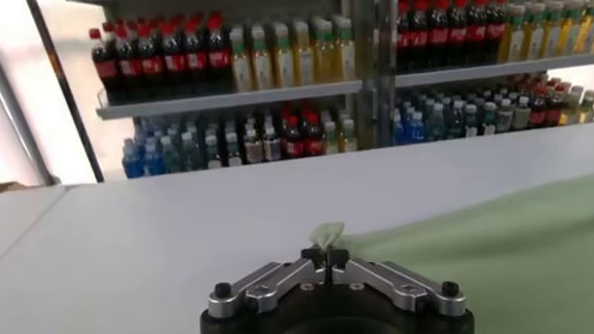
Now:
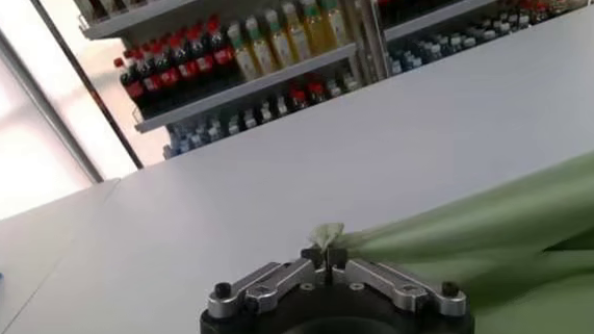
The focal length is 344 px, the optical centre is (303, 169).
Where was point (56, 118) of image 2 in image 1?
[1, 75]
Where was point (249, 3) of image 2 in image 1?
[257, 9]
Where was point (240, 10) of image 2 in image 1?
[247, 15]
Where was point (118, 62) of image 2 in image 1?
[94, 33]
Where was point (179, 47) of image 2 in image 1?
[171, 36]
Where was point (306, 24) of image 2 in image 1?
[315, 48]
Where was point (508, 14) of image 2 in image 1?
[508, 89]
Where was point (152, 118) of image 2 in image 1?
[119, 105]
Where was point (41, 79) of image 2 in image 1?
out of view
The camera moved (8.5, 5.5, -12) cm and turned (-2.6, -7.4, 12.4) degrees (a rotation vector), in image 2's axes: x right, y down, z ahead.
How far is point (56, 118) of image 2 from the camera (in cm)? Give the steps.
In image 1: (1, 75)
Lens distortion: small
With the camera's turn undone = (1, 75) rotated by (2.6, 7.4, -12.4) degrees = (57, 125)
Disparity in y = 125 - 118 = 7 px, too small to triangulate
Depth ≈ 186.0 cm
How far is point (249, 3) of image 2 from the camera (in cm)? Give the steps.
In image 1: (257, 9)
Lens distortion: small
With the camera's turn undone = (257, 9) rotated by (2.6, 7.4, -12.4) degrees = (266, 1)
Disparity in x = 266 - 249 = 17 px
Pixels from centre = 266 - 303 = -37 px
Depth = (focal length * move right - pixels from centre * move ahead) / disparity = (344 * 8.5 - (-37) * (-12)) / 17 = (2924 - 444) / 17 = 2480 / 17 = 145.9 cm
